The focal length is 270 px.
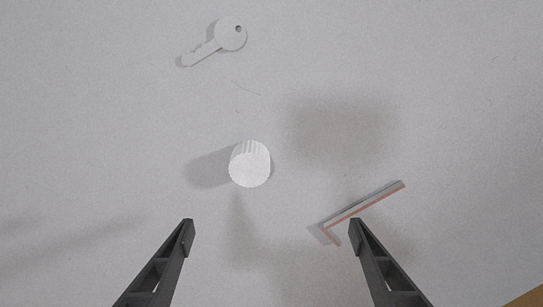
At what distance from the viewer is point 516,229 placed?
25.7 cm

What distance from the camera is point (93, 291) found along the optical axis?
0.985ft

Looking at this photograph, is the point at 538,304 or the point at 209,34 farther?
the point at 538,304

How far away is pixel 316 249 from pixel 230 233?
87mm

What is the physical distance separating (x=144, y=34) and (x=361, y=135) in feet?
0.544

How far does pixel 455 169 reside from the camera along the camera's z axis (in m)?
0.223

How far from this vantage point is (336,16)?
16.7 centimetres

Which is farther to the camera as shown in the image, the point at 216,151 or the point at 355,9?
the point at 216,151

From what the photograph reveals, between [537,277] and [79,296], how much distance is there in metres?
0.507

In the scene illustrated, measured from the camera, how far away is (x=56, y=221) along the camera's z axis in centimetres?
24.9

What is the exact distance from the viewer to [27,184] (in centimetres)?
22.8

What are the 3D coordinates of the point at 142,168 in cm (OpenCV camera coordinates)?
(-10.6, 1.2, 22.1)

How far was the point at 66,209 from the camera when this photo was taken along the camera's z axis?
24.2 centimetres

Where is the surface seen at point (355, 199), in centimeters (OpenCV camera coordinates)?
(7.4, 4.0, 23.8)

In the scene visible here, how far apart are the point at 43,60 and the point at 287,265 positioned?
265 mm

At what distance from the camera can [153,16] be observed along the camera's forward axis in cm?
16.6

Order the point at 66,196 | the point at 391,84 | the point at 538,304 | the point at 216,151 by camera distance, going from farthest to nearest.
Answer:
the point at 538,304
the point at 66,196
the point at 216,151
the point at 391,84
